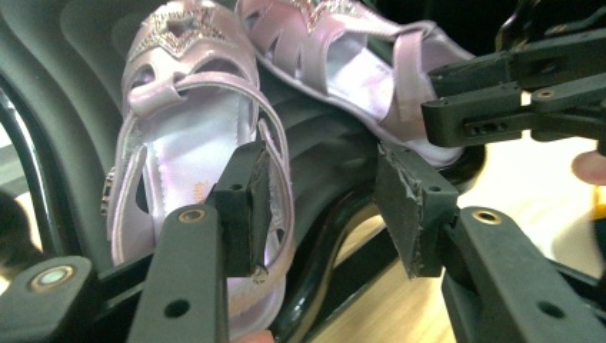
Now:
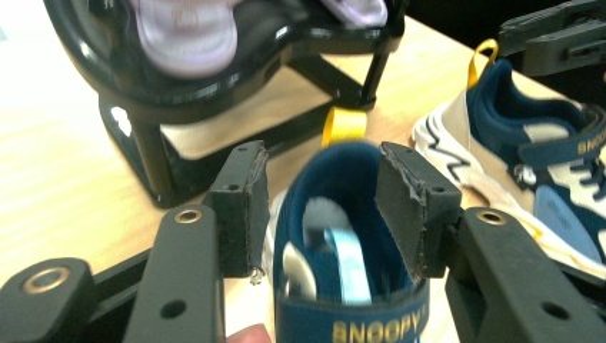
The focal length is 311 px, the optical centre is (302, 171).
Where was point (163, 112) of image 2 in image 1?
out of view
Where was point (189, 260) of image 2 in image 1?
on the gripper
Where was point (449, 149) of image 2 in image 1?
hidden
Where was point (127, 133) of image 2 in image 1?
hidden
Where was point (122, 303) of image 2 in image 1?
on the gripper
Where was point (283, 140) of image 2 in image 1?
[346, 294]
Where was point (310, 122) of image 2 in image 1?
[375, 257]
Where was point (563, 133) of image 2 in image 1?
out of view
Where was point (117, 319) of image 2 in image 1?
on the gripper
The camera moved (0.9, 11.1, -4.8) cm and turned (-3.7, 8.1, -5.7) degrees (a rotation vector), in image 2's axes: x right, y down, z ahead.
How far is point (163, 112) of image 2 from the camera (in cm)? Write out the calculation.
Same point in image 1: out of view, so can't triangulate
Estimated depth ≈ 17.6 cm
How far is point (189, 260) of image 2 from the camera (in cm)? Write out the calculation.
Same point in image 1: it moves with the camera, so can't triangulate
Estimated depth ≈ 6.0 cm
